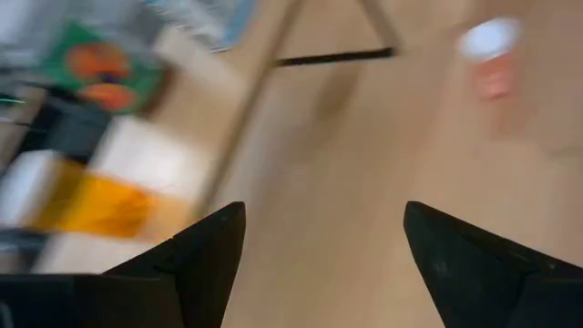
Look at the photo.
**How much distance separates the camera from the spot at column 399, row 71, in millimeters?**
Approx. 308 mm

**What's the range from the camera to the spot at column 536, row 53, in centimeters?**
Approx. 23.7 cm

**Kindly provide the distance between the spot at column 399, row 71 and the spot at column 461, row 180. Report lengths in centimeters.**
Approx. 13.6 cm

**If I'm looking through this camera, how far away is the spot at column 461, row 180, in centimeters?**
Approx. 23.2 cm

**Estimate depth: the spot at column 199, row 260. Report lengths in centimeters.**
Approx. 7.7 cm

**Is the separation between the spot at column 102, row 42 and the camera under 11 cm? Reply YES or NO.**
NO

